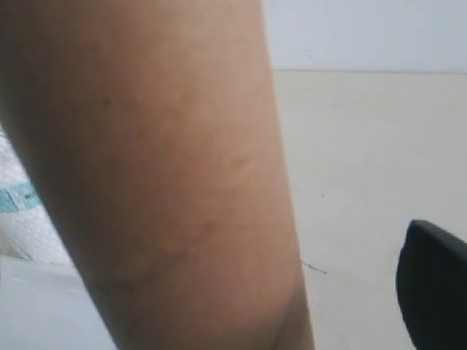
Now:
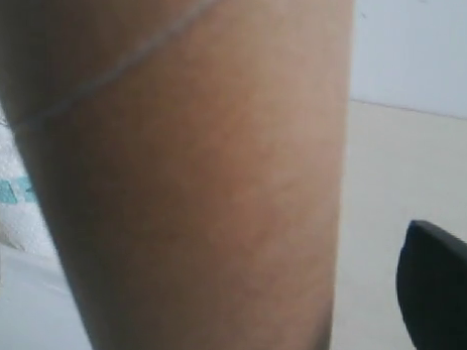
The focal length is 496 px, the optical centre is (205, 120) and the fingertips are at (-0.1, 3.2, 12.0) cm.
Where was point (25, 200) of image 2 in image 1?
[26, 207]
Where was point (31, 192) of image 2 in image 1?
[32, 197]
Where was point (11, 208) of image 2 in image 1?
[13, 217]
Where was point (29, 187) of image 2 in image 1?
[28, 190]
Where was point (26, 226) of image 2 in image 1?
[31, 233]
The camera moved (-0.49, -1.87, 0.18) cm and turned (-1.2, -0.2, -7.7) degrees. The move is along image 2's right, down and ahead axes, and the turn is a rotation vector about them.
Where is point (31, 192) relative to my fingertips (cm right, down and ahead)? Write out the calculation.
Match in image 1: (32, 197)
Lens distortion: small
Without the rotation = (32, 197) rotated by (1.2, 0.2, 7.7) degrees = (26, 163)
Parallax in y = 163 - 192 = -29 px
Pixels from centre = 163 - 120 = 43 px
Depth = (focal length * move down - pixels from centre * move ahead) / parallax = (496 * (-1.87) - 43 * 0.18) / (-29) = (-927.52 - 7.74) / (-29) = -935.26 / (-29) = 32.3 cm
Right of the camera ~ -11.2 cm
Down from the camera ~ 4.6 cm
From the fingertips = (right, down, depth) - fingertips = (-11.2, 4.6, 32.3) - (-0.1, 3.2, 12.0) = (-11.1, 1.4, 20.3) cm
Would closing now pinch that exact spot? no
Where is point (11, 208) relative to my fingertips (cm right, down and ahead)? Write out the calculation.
Match in image 1: (13, 217)
Lens distortion: small
Without the rotation = (13, 217) rotated by (1.2, 0.2, 7.7) degrees = (5, 180)
Parallax in y = 180 - 208 = -28 px
Pixels from centre = 180 - 120 = 60 px
Depth = (focal length * move down - pixels from centre * move ahead) / parallax = (496 * (-1.87) - 60 * 0.18) / (-28) = (-927.52 - 10.8) / (-28) = -938.32 / (-28) = 33.5 cm
Right of the camera = (x - centre x) * depth / focal length = (11 - 205) * 33.5 / 496 = -13.1 cm
Down from the camera = (y - centre y) * depth / focal length = (208 - 120) * 33.5 / 496 = 5.9 cm
From the fingertips = (right, down, depth) - fingertips = (-13.1, 5.9, 33.5) - (-0.1, 3.2, 12.0) = (-13.0, 2.7, 21.5) cm
Would closing now pinch that exact spot? no
